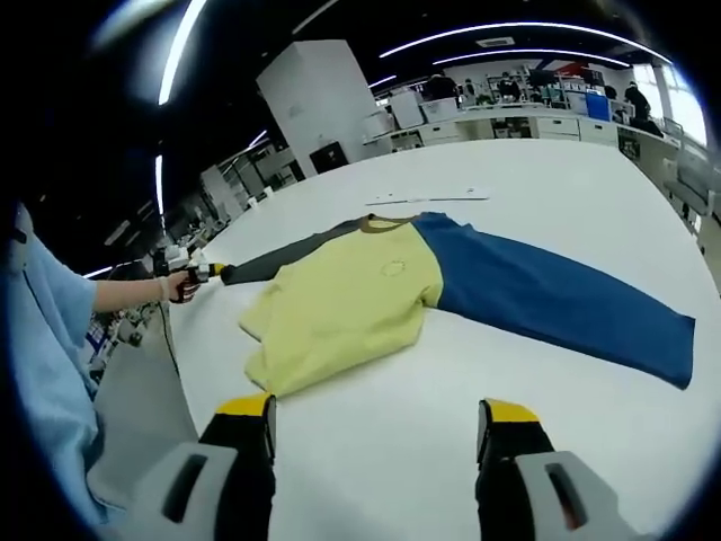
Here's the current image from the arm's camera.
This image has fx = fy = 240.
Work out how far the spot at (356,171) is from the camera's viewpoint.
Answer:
0.957 m
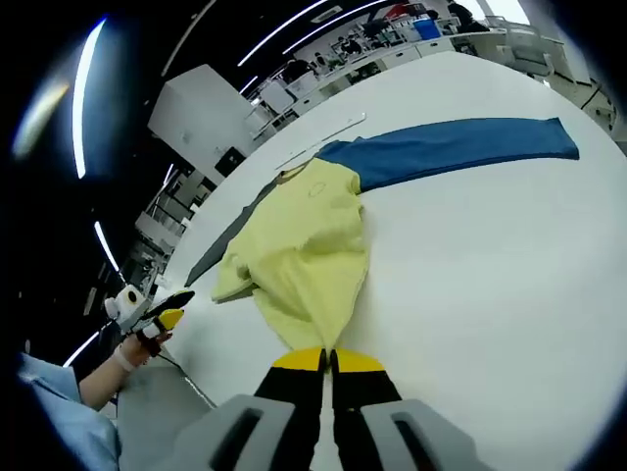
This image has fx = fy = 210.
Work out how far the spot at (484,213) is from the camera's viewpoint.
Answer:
0.132 m
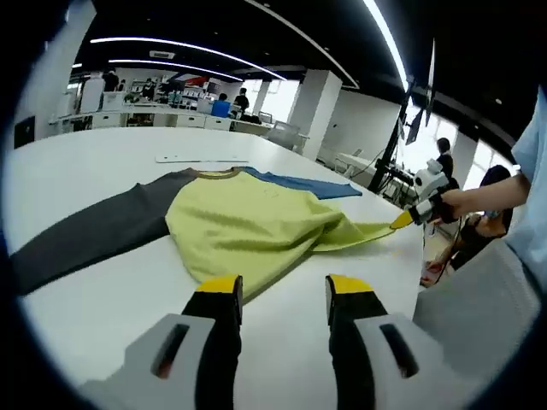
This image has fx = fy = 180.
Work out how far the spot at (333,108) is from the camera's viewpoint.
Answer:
4.277 m
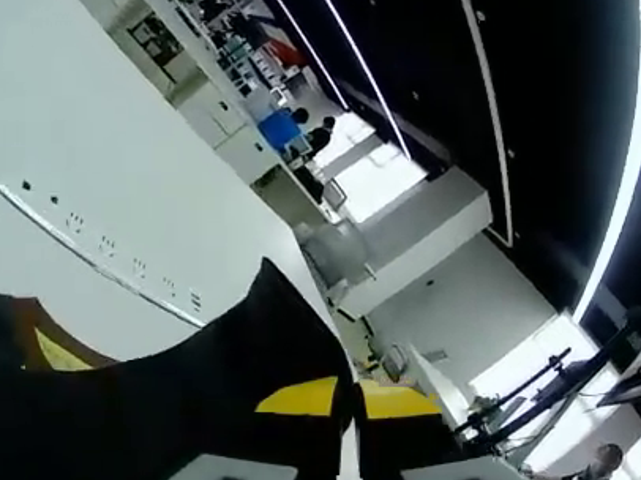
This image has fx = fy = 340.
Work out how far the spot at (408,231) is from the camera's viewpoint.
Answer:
4.328 m
